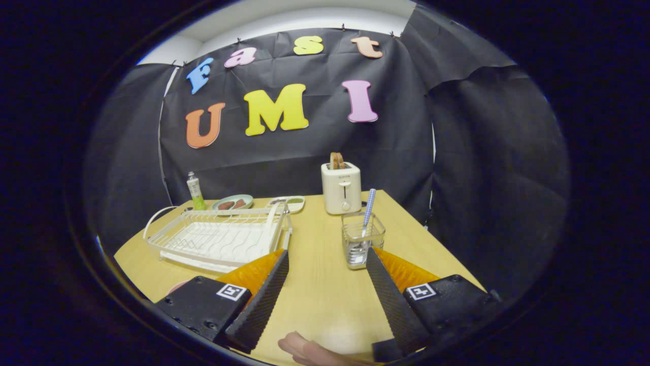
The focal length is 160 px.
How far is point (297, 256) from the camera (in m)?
0.345
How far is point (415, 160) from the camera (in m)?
0.822
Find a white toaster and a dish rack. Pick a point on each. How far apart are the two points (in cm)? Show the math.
White toaster: pixel (342, 179), depth ≈ 50.7 cm
Dish rack: pixel (213, 239), depth ≈ 36.7 cm
Gap in the image plane ≈ 43.2 cm
Depth gap = 50.7 − 36.7 = 14.0 cm
Distance = √(gap in the image plane² + depth gap²) = √(43.2² + 14.0²) = 45.4 cm
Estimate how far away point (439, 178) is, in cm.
78.6
